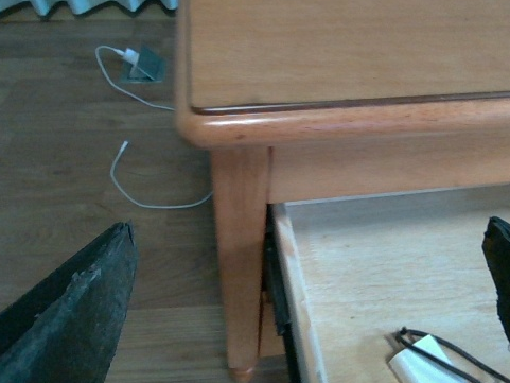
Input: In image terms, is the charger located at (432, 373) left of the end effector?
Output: no
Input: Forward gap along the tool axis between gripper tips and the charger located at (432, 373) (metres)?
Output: 0.110
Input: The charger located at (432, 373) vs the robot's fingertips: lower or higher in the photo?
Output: lower
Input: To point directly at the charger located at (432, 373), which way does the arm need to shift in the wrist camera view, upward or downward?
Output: down
